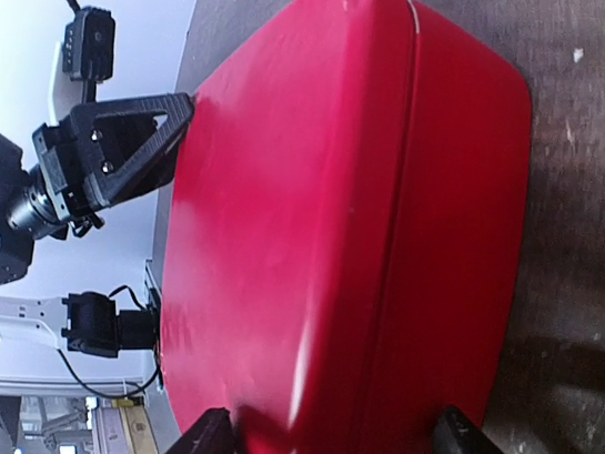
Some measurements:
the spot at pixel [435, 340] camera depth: 3.3 inches
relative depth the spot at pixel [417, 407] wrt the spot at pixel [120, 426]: -22.7 inches
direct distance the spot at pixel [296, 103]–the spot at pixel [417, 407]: 3.2 inches
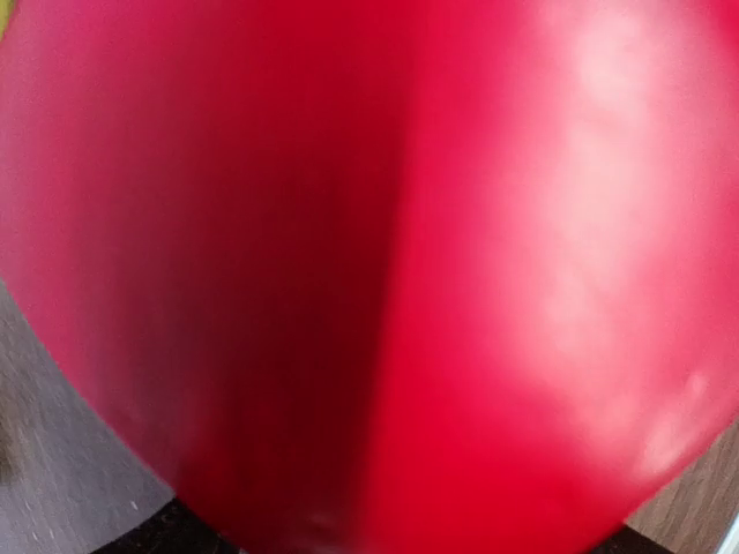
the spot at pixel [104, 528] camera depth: 6.4 inches
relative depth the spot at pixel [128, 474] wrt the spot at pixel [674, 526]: 1.5 inches
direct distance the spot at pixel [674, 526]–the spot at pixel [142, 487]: 9.5 inches
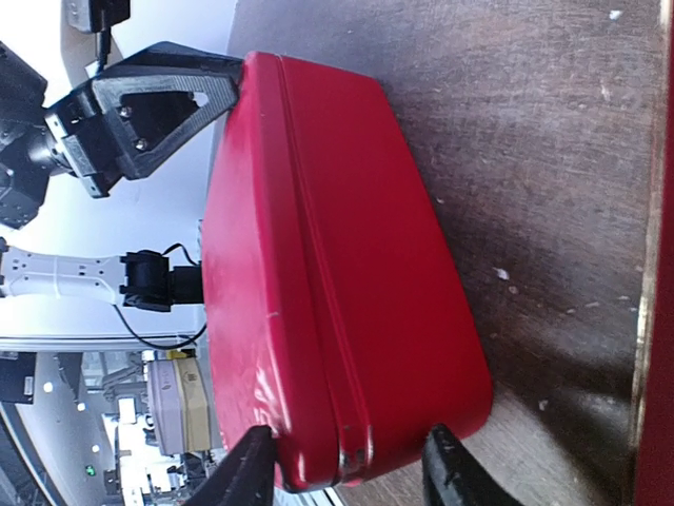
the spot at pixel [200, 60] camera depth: 6.6 inches
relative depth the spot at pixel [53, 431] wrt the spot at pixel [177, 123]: 105.7 inches
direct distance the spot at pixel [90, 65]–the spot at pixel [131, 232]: 23.1 inches
